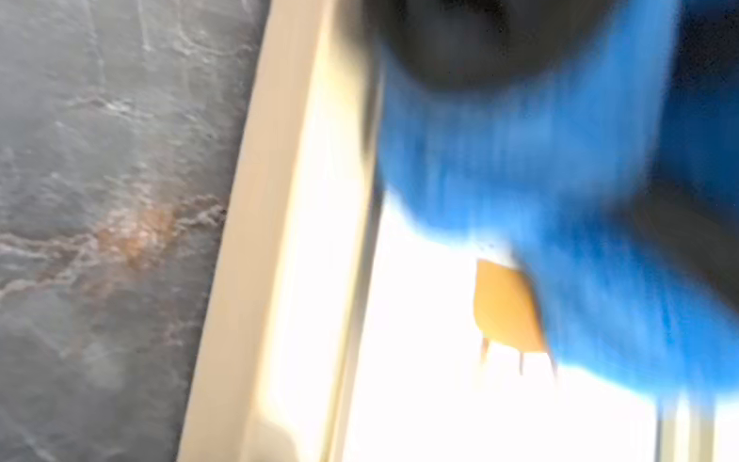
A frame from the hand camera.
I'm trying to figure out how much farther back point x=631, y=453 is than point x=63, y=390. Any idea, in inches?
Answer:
about 2.9 inches
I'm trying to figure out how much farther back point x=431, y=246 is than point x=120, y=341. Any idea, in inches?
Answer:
about 1.0 inches
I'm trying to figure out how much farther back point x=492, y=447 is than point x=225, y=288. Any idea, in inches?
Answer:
about 1.4 inches
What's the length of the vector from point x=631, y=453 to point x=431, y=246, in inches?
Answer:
about 3.0 inches
